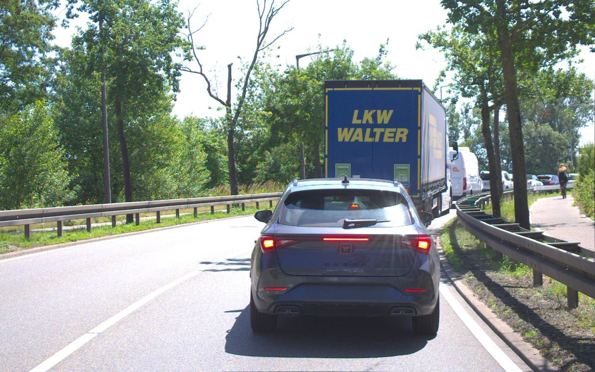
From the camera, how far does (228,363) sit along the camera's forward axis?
843 cm

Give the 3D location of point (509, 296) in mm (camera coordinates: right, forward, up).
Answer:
(2383, 11796, -1261)

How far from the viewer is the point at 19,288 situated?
13.8 m

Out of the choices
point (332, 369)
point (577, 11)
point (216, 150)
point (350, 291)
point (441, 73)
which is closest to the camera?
point (332, 369)

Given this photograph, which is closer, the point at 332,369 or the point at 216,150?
the point at 332,369

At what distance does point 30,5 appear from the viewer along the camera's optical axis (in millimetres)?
55808

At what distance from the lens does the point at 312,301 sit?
345 inches

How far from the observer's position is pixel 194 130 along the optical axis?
176 ft

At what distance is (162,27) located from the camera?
32.1 meters

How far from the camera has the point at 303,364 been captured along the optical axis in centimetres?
853

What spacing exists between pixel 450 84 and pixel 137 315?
770 inches

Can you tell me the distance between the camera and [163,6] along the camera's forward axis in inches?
1244

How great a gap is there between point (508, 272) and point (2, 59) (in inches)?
1830

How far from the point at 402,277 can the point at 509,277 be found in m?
5.36

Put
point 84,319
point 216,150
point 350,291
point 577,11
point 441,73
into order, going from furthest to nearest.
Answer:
point 216,150 > point 441,73 > point 577,11 > point 84,319 > point 350,291

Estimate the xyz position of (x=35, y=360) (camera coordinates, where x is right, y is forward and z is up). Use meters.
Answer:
(-2.09, 8.55, -1.43)

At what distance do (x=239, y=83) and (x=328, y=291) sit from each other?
35346 mm

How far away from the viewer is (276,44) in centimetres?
4325

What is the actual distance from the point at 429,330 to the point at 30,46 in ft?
165

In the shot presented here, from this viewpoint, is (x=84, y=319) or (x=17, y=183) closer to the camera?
(x=84, y=319)

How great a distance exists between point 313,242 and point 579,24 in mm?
11685

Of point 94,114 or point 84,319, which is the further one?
point 94,114

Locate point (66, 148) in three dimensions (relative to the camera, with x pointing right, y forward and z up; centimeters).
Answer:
(-901, 4179, 132)
